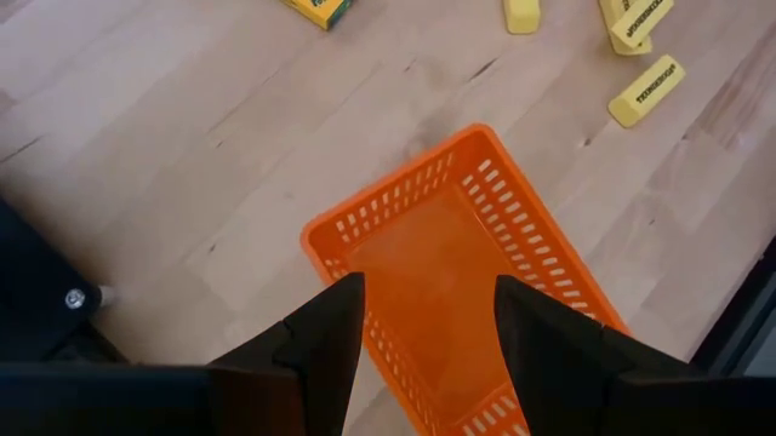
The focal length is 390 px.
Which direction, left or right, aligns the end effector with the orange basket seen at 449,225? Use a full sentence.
Relative to the end effector, the orange basket seen at 449,225 falls on the right.

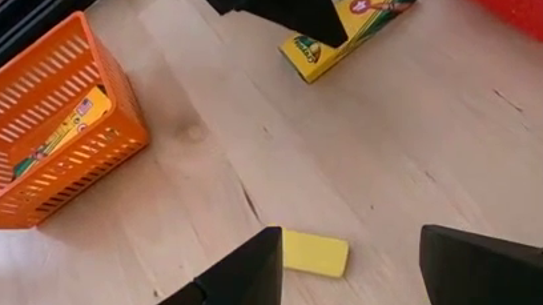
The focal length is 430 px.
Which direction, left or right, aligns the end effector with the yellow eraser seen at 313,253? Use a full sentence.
Relative to the end effector, the yellow eraser seen at 313,253 falls on the left.

